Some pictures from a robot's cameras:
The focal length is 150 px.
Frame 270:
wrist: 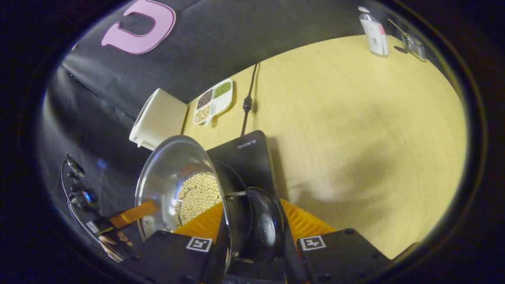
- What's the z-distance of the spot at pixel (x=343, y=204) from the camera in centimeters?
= 15.2
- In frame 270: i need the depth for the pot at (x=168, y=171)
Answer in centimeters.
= 25.7
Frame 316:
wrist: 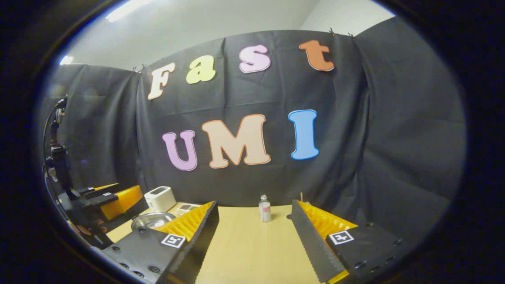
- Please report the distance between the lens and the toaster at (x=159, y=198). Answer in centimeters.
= 74.2
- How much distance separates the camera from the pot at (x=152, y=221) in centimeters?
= 56.8
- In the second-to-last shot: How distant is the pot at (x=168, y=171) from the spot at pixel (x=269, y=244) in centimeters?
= 25.8
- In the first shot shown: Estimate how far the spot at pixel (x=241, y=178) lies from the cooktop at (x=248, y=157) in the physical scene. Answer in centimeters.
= 3.5
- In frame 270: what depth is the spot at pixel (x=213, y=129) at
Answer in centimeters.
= 37.2
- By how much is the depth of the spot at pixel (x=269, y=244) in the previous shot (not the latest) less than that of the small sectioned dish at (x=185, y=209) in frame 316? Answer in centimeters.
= 71.8
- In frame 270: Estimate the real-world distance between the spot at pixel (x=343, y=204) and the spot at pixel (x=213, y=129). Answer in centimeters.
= 34.6
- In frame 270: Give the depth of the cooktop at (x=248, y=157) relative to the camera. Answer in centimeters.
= 20.7
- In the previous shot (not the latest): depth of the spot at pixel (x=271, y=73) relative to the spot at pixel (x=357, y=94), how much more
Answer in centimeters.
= 15.4
